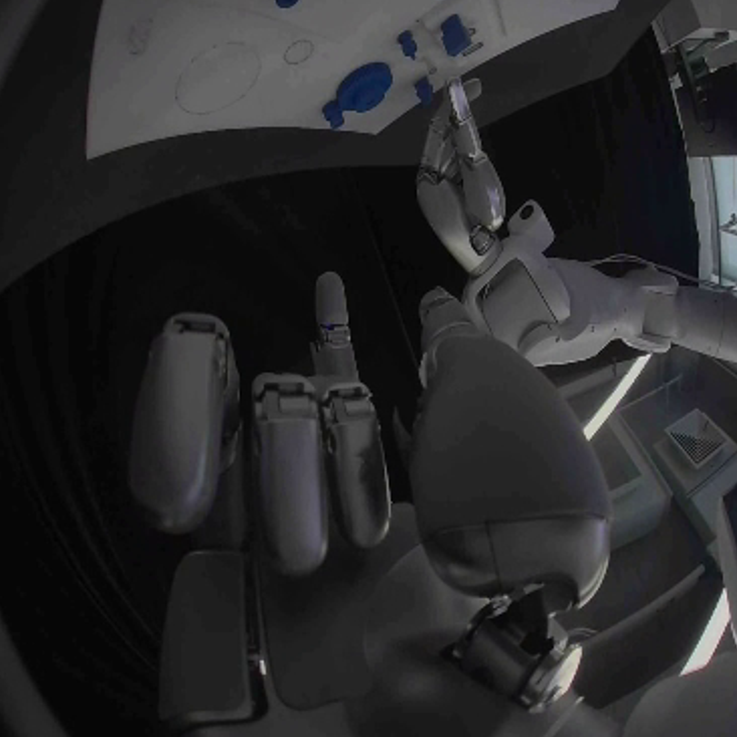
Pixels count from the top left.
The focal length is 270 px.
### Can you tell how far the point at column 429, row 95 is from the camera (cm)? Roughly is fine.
approx. 26 centimetres

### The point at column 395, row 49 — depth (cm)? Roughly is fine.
approx. 18 centimetres

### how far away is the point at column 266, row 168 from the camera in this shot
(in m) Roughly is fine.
approx. 0.31 metres

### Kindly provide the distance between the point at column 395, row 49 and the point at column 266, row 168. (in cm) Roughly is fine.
approx. 20 centimetres

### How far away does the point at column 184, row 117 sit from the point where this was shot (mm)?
approx. 140 millimetres

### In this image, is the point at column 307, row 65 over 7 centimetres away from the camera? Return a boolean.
true

